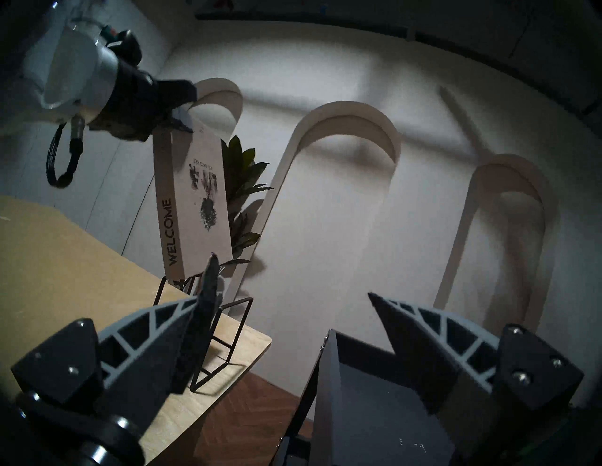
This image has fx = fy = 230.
What is the distance between the camera and pixel x=331, y=11?
~1.76 m.
Is pixel x=416, y=76 more remote from the camera than pixel x=151, y=294?
Yes.
So is pixel x=441, y=158 further from the camera than 3 m, would you say?
No.
Camera-to-pixel x=122, y=182 range?
~1.97 m.
Estimate depth: pixel x=465, y=177.
~1.42 m.
Give me the range from the camera to pixel x=282, y=213.
~1.82 m.
distance from pixel x=122, y=182 to pixel x=441, y=158?
~2.70 m.
